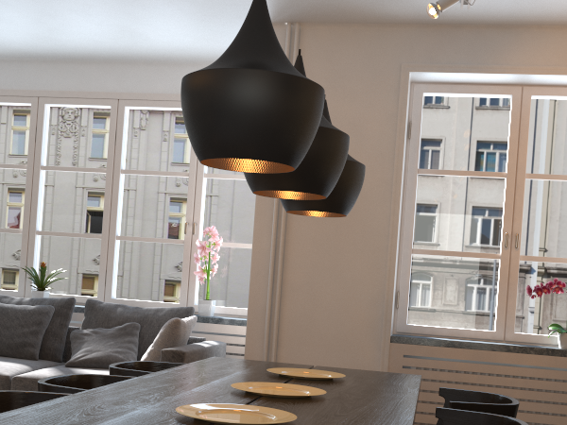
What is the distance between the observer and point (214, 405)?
254cm

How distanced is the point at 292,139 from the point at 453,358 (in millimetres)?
3249

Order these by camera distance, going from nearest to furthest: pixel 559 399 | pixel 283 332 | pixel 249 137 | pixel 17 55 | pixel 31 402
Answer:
pixel 249 137 < pixel 31 402 < pixel 559 399 < pixel 283 332 < pixel 17 55

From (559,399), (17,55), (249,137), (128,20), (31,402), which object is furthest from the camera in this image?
(17,55)

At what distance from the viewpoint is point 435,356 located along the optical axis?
5.19 metres

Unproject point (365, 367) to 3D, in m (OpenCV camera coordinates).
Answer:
(0.52, 0.99, 5.27)

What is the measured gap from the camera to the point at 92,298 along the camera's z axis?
664 centimetres

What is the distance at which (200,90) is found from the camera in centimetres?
228

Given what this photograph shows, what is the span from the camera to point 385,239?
5.33 metres

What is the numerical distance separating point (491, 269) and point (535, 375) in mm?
50652

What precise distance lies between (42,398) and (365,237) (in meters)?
3.00

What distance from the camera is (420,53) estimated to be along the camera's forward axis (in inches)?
213

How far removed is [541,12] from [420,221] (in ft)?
170

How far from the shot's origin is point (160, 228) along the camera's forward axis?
6259cm

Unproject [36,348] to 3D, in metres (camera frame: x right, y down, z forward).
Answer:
(-1.73, 0.95, 5.77)

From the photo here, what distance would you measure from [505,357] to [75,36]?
12.4 feet

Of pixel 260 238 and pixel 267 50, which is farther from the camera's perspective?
pixel 260 238

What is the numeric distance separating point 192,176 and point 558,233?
157ft

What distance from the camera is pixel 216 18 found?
5581mm

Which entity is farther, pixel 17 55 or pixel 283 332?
pixel 17 55

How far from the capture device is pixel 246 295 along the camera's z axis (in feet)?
198

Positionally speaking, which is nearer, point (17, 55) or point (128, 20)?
point (128, 20)

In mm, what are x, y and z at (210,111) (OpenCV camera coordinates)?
(-196, -267, 2267)
